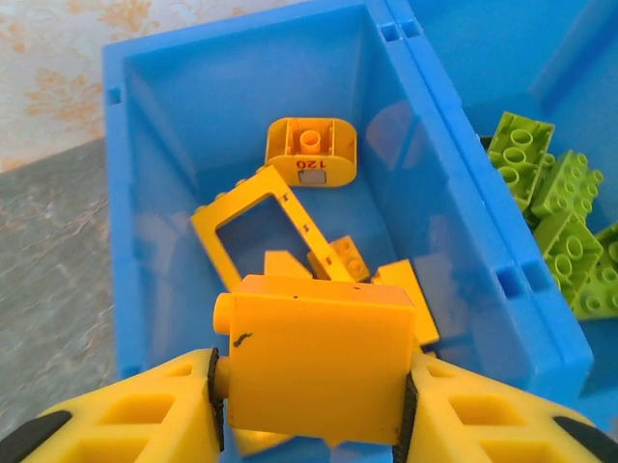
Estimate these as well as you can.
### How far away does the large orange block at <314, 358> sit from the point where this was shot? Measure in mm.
78

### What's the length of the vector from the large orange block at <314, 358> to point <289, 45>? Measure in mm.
187

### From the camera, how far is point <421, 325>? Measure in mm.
211

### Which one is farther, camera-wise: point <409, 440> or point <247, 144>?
point <247, 144>

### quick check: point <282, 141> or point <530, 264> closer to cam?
point <530, 264>

